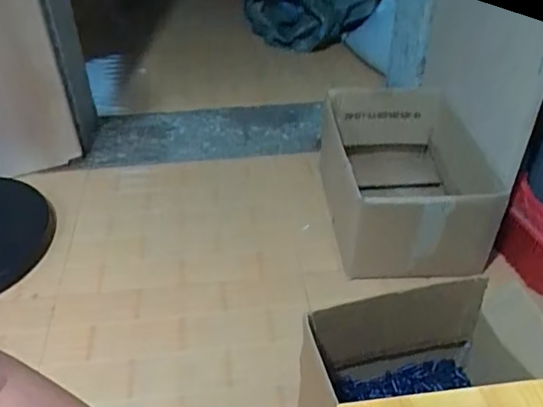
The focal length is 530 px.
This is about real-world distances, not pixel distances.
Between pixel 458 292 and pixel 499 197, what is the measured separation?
0.271 m

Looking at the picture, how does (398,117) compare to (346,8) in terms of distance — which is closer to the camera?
(398,117)

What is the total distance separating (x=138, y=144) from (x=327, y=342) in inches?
36.09

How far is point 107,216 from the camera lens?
1161mm

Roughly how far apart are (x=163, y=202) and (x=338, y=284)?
442 millimetres

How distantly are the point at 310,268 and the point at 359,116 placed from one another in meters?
0.402

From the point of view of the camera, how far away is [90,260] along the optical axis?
115.0cm

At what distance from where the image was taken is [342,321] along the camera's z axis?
736 millimetres

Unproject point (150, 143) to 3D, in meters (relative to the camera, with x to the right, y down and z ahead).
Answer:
(-0.327, -0.162, 1.424)

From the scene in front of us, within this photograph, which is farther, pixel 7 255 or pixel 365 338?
pixel 7 255

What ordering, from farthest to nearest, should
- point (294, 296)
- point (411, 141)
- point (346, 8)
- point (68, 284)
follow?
point (346, 8), point (411, 141), point (68, 284), point (294, 296)

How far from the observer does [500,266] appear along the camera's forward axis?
109.9cm

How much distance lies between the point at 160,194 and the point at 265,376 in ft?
1.692

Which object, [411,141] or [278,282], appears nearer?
[278,282]

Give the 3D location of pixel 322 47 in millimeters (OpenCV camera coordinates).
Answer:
(176, -538, 1825)

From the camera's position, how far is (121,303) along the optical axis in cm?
107.2

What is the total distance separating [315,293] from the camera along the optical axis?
3.416ft

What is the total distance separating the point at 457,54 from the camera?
3.884 feet

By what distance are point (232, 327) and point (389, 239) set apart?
0.342 meters

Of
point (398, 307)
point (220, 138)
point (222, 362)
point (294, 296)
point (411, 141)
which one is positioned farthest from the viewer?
point (220, 138)

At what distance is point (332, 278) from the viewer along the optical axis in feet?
3.509

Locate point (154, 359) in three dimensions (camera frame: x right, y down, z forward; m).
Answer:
(-0.207, 0.276, 0.936)

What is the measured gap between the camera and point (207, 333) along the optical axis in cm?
97.7
